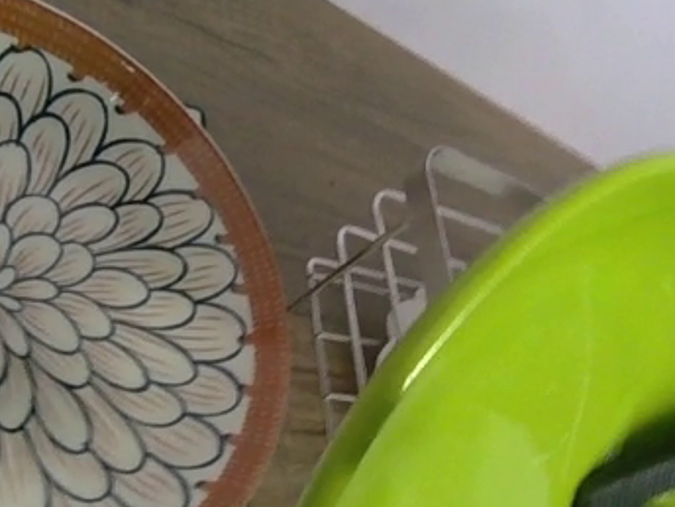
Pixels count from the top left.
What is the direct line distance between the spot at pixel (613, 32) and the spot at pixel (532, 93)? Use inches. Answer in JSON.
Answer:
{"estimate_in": 3.5}
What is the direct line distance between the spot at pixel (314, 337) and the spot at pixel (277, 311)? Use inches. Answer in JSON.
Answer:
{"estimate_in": 3.3}
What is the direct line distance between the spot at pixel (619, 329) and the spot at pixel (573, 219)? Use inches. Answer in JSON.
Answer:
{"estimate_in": 2.4}
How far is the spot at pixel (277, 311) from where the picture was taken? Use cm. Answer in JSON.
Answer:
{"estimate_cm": 29.5}
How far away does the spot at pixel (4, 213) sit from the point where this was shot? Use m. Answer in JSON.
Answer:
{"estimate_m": 0.263}
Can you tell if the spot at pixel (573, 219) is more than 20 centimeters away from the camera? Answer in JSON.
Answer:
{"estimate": false}
